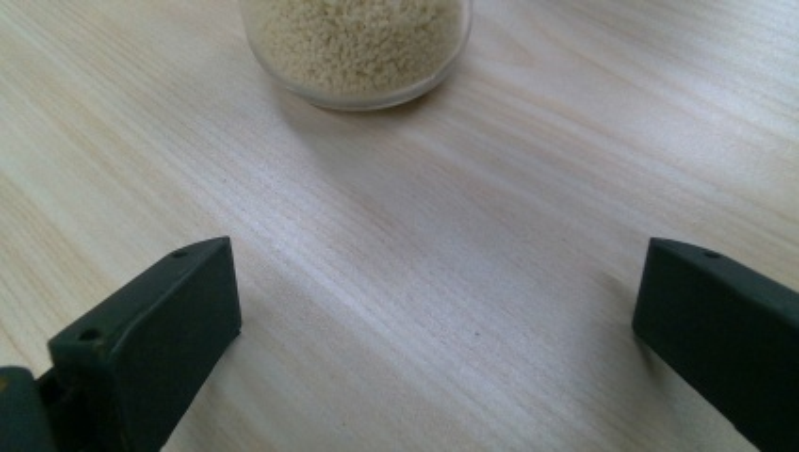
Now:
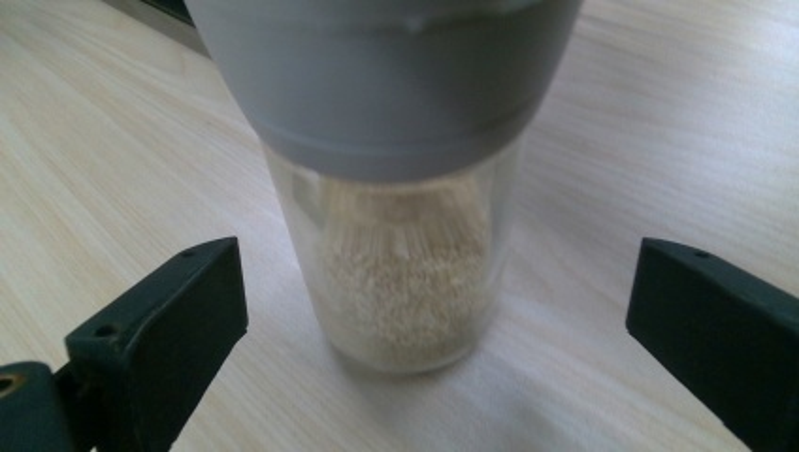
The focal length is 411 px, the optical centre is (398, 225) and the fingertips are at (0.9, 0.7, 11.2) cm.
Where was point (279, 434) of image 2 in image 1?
[207, 181]
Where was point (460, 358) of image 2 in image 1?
[417, 103]
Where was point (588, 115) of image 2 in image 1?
out of view
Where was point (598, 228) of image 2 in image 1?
[592, 6]
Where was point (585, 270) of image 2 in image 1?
[572, 40]
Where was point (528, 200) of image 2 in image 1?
out of view
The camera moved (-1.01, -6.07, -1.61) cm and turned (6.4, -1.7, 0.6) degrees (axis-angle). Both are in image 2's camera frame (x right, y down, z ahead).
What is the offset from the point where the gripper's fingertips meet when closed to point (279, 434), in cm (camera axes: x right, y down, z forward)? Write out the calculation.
Match in image 1: (207, 181)
Lens distortion: small
With the camera's turn undone = (207, 181) rotated by (-6.4, 1.7, -0.6) degrees = (222, 229)
Parallax in y = 229 - 434 = -205 px
Pixels from centre = 229 - 225 = 4 px
Depth = (focal length · move down - pixels from centre · move ahead) / parallax = (411 · (-6.07) - 4 · (-1.61)) / (-205) = (-2494.77 - (-6.44)) / (-205) = -2488.33 / (-205) = 12.1 cm
Right of the camera = (x - centre x) · depth / focal length = (279 - 398) · 12.1 / 411 = -3.5 cm
Down from the camera = (y - centre y) · depth / focal length = (434 - 225) · 12.1 / 411 = 6.2 cm
From the fingertips = (right, down, depth) - fingertips = (-3.5, 6.2, 12.1) - (0.9, 0.7, 11.2) = (-4.4, 5.5, 0.9) cm
If I closed now, would that point be between the fingertips? no
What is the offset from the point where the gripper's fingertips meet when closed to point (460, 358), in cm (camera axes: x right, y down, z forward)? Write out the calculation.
Match in image 1: (417, 103)
Lens distortion: small
With the camera's turn undone = (417, 103) rotated by (-6.4, 1.7, -0.6) degrees = (428, 151)
Parallax in y = 151 - 358 = -207 px
Pixels from centre = 151 - 225 = -74 px
Depth = (focal length · move down - pixels from centre · move ahead) / parallax = (411 · (-6.07) - (-74) · (-1.61)) / (-207) = (-2494.77 - 119.14) / (-207) = -2613.91 / (-207) = 12.6 cm
Right of the camera = (x - centre x) · depth / focal length = (460 - 398) · 12.6 / 411 = 1.9 cm
Down from the camera = (y - centre y) · depth / focal length = (358 - 225) · 12.6 / 411 = 4.1 cm
From the fingertips = (right, down, depth) - fingertips = (1.9, 4.1, 12.6) - (0.9, 0.7, 11.2) = (1.0, 3.4, 1.4) cm
If I closed now, would that point be between the fingertips? no
